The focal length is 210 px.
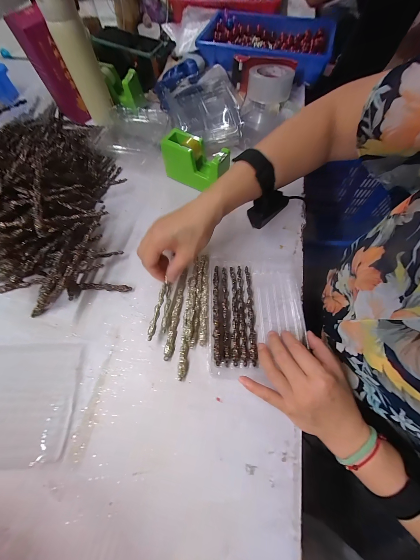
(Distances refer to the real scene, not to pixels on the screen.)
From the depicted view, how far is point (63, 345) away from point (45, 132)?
0.511 m

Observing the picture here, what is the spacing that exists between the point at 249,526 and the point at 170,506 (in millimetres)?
94

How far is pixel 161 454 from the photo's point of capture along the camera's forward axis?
263 millimetres

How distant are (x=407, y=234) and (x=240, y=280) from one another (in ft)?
0.672

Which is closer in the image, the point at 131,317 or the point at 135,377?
the point at 135,377

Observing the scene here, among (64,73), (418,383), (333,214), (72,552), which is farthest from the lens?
(333,214)

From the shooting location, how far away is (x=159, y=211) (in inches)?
16.59

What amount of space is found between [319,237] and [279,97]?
42.26 inches

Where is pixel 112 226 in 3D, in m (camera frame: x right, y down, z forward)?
(-0.191, -0.105, 0.407)

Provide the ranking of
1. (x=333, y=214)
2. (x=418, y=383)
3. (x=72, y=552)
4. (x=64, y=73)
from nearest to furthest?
(x=418, y=383) → (x=72, y=552) → (x=64, y=73) → (x=333, y=214)

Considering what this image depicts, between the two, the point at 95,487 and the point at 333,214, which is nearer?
the point at 95,487

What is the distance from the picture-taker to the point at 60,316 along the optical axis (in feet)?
1.100

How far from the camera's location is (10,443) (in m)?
0.271

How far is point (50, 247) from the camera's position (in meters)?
0.310

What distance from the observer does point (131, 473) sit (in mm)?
255

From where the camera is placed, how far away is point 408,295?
0.196 metres

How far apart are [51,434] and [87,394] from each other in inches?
2.32

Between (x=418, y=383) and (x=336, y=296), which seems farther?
(x=336, y=296)

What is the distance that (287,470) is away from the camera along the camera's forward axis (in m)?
0.252

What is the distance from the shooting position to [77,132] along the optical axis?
0.483 m

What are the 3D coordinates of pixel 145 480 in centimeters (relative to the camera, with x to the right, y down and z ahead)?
(-7.8, 24.5, 25.3)

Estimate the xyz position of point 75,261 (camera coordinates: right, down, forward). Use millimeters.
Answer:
(-202, -28, 311)

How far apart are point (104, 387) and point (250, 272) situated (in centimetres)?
28.0
